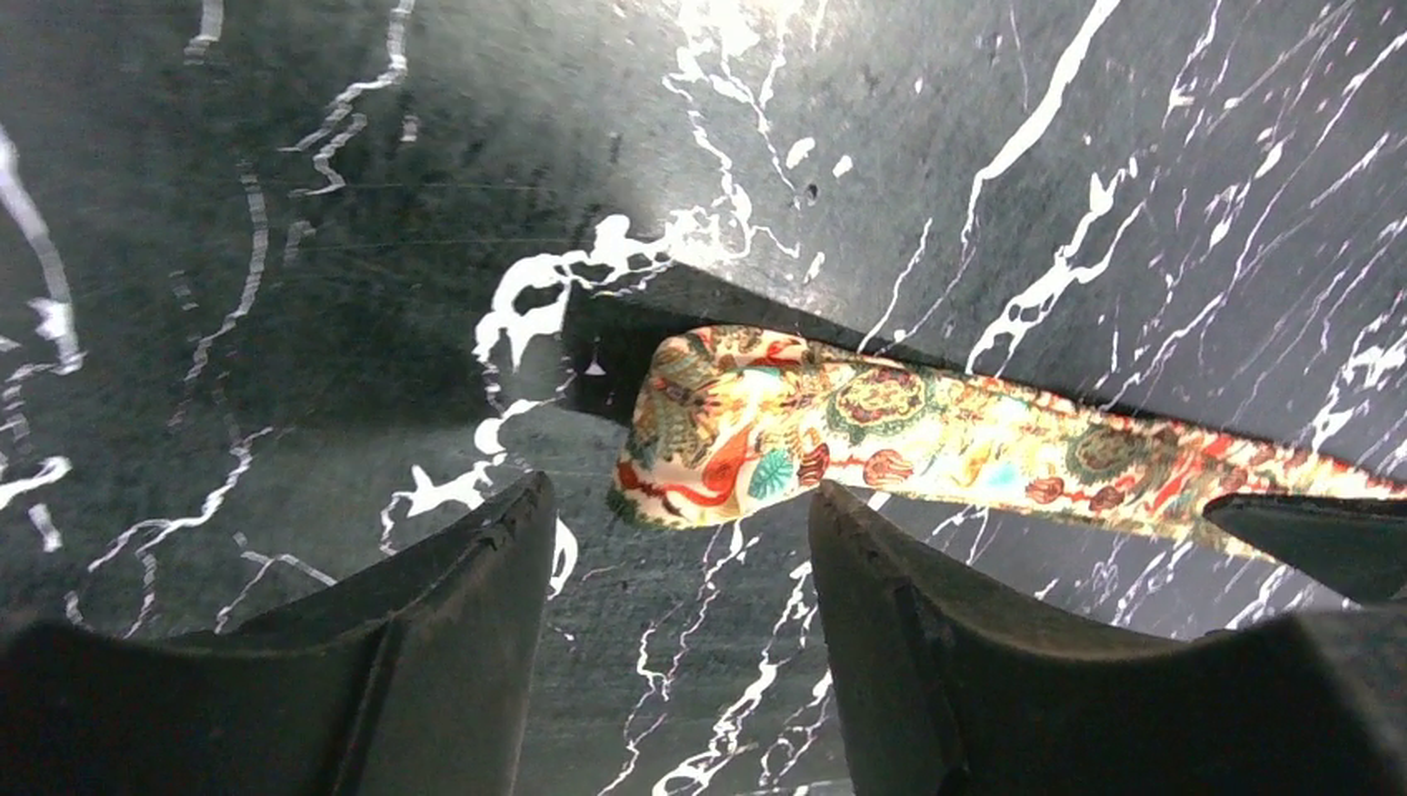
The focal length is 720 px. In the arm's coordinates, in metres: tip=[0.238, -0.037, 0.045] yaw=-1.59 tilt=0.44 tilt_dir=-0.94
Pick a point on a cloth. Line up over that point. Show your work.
Cloth: pixel (774, 413)
Going straight down, the gripper lands at: (678, 489)
Error right in the image ≈ 0.023 m
Error up in the image ≈ 0.012 m
Image right, in the arm's axes = (cos(yaw), sin(yaw)) = (cos(-1.59), sin(-1.59)) = (-0.019, -1.000)
Image up, in the arm's axes = (-sin(yaw), cos(yaw)) = (1.000, -0.019)
Move = error right * image right + error up * image up = 0.023 * (-0.019, -1.000) + 0.012 * (1.000, -0.019) = (0.012, -0.023) m
New position = tip + move = (0.238, -0.037) + (0.012, -0.023) = (0.250, -0.060) m
Distance to move = sqrt(0.012^2 + (-0.023)^2) = 0.026 m
Lined up already (within 0.02 m)? 0.026 >= 0.02, so no
